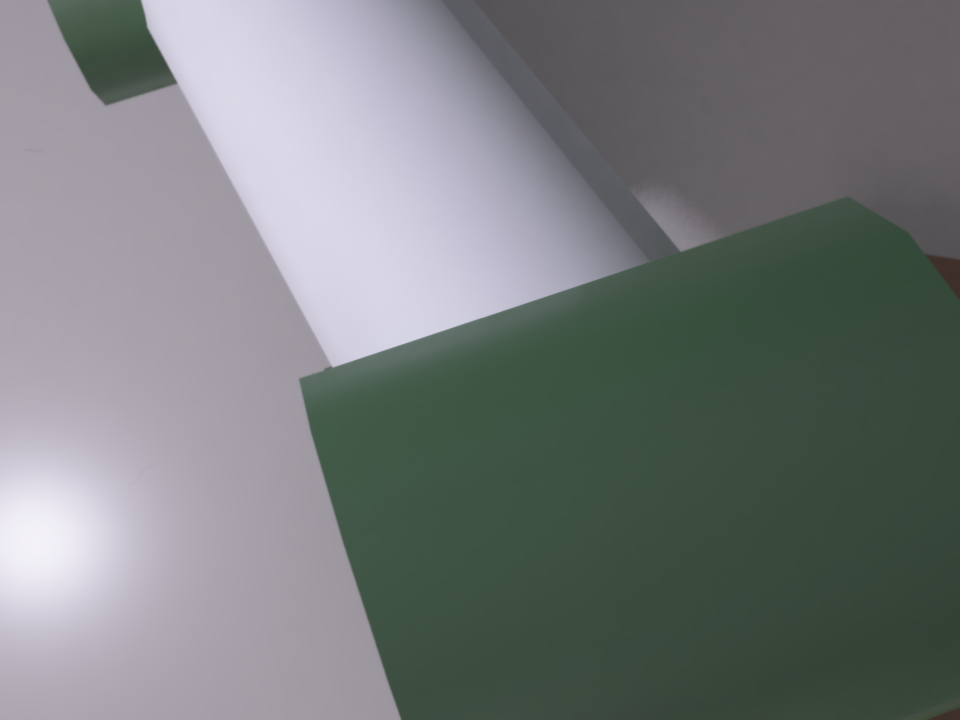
Relative to the camera, pixel <889, 503> sits at a depth of 0.170 m.
Of pixel <475, 149> and pixel <647, 672>, the one with the larger depth is pixel <475, 149>.
Measured from the camera, pixel <202, 31> is 0.267 m away.
Taking pixel <334, 57> as the reference, pixel <63, 288> is farther away by 0.242 m.
Measured from the camera, pixel <811, 658> is 0.172 m away.
